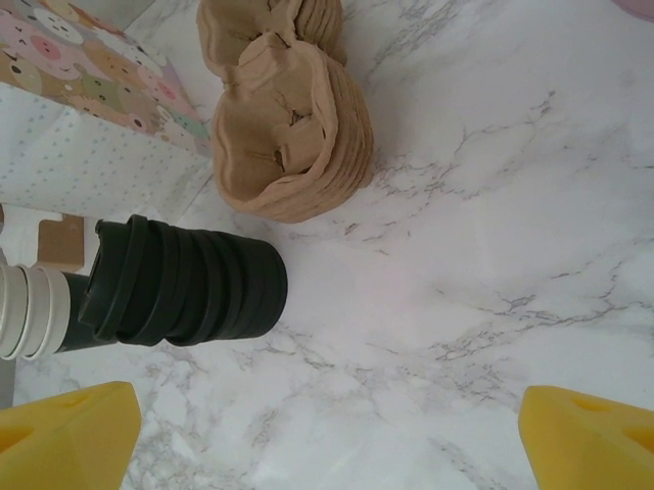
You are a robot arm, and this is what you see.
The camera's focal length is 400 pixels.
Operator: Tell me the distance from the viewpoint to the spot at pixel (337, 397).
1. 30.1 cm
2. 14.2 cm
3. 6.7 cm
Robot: 1. 30.1 cm
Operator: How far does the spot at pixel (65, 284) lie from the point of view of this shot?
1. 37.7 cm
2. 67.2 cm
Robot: 1. 37.7 cm
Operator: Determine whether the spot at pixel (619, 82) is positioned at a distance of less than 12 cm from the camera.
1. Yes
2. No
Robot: 2. No
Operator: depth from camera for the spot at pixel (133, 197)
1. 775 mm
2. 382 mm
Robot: 2. 382 mm
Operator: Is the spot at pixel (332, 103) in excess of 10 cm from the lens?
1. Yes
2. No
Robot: 1. Yes
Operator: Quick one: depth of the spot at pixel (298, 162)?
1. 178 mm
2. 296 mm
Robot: 2. 296 mm
